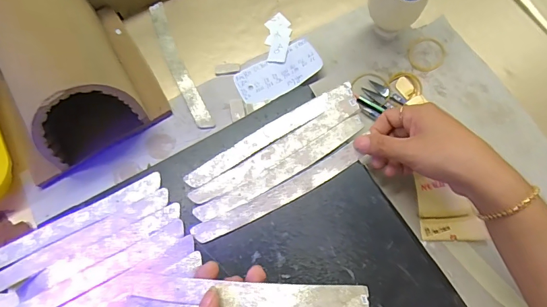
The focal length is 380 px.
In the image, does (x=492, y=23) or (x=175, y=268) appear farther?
(x=492, y=23)

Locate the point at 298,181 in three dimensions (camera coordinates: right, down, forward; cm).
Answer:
(2.4, 2.7, 36.2)

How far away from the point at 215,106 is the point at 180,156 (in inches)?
3.52

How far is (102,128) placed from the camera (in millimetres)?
419

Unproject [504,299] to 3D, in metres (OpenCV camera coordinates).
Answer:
(0.224, 0.141, 0.363)

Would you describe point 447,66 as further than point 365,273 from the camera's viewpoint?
Yes

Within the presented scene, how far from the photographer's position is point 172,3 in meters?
0.492

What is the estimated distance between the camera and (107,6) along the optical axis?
479 mm

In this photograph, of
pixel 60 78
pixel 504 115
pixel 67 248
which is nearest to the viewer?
pixel 60 78

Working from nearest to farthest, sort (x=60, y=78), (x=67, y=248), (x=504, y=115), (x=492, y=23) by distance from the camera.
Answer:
(x=60, y=78) < (x=67, y=248) < (x=504, y=115) < (x=492, y=23)

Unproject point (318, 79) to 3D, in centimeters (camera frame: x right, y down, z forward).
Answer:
(5.3, -8.9, 44.7)

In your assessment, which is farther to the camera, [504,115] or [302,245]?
[504,115]

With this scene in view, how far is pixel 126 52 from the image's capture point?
457 mm

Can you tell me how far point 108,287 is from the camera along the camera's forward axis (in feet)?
1.105

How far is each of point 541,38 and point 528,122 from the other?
0.414 ft

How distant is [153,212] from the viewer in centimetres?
35.9

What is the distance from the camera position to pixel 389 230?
0.345 meters

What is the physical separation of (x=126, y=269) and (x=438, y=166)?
0.286m

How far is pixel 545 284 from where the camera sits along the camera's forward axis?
294mm

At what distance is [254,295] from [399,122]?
0.206 metres

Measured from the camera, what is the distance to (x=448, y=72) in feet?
1.461

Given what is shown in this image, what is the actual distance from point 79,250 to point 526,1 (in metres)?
0.593

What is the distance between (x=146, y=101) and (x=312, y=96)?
18.9cm
